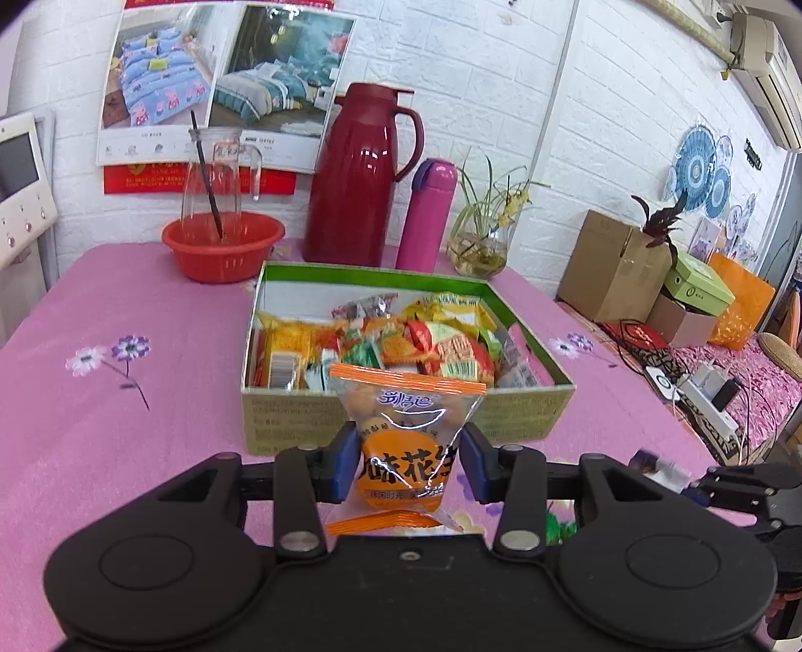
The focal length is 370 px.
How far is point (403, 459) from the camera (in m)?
0.135
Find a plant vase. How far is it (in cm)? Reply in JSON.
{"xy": [481, 246], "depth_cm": 64.9}
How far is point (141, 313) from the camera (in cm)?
36.2
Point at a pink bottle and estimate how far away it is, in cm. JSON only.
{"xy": [426, 216], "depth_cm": 53.2}
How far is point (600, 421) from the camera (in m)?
0.389
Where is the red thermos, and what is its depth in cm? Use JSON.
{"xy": [361, 176], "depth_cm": 50.5}
